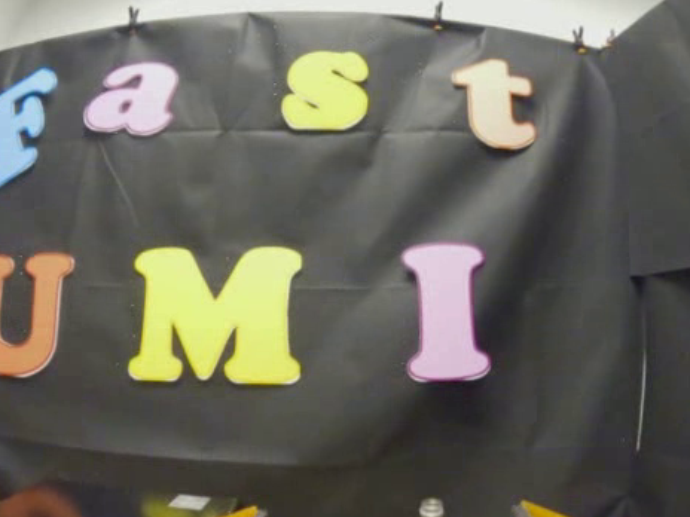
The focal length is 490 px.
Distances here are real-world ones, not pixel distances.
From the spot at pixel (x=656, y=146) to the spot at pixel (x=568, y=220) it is 301 mm.
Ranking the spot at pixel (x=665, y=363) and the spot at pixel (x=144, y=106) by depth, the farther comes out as the spot at pixel (x=144, y=106).
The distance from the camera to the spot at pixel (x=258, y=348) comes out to 911 mm.
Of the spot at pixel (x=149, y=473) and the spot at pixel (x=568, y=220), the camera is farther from the spot at pixel (x=568, y=220).
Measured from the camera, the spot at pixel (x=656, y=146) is 892 mm away.
